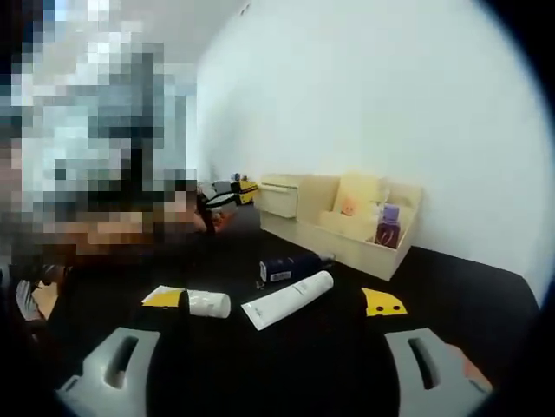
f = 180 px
Based on this photo, what's the distance between the spot at pixel x=412, y=120 and the spot at pixel x=286, y=340?
Options: 331 mm | 502 mm

502 mm

Based on this photo, what's the distance between the spot at pixel x=288, y=284 and the spot at pixel x=431, y=245?
Options: 370 mm | 554 mm

370 mm

Based on this photo, what's the distance between the spot at pixel x=304, y=201 and the spot at pixel x=320, y=54?
Options: 175 mm | 257 mm | 376 mm | 551 mm

551 mm

Guess how far the spot at pixel x=288, y=284 is from the lens.
Options: 388 mm | 243 mm | 152 mm

243 mm

From where the camera sits, does the spot at pixel x=320, y=54 lie nearer than the spot at pixel x=304, y=201?
Options: Yes | No

No

